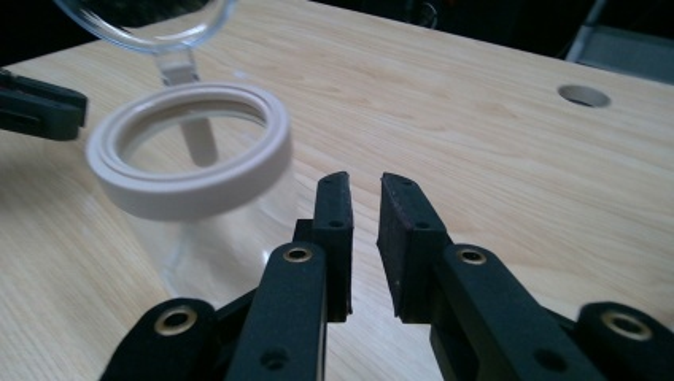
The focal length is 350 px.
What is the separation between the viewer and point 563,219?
0.230 metres

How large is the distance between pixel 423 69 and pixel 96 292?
371 mm

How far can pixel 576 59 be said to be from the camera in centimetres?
134.3

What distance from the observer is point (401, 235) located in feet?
0.259

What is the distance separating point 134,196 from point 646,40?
1.652m

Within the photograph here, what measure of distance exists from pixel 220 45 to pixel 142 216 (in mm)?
388

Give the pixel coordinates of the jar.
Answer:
(191, 150)

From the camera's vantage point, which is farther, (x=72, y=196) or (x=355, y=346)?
(x=72, y=196)

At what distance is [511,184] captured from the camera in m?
0.255

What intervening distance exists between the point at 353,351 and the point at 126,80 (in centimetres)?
37.3

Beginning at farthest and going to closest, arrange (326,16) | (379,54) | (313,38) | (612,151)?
(326,16), (313,38), (379,54), (612,151)

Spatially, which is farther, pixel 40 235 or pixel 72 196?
pixel 72 196

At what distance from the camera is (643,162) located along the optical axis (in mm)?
275

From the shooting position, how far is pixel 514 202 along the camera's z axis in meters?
0.241

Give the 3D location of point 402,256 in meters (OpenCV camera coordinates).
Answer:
(0.015, 0.015, 0.077)

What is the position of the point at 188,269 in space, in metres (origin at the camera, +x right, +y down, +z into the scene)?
(-0.083, 0.044, 0.193)

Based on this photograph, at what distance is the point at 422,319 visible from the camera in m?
0.080

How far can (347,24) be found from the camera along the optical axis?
509 mm
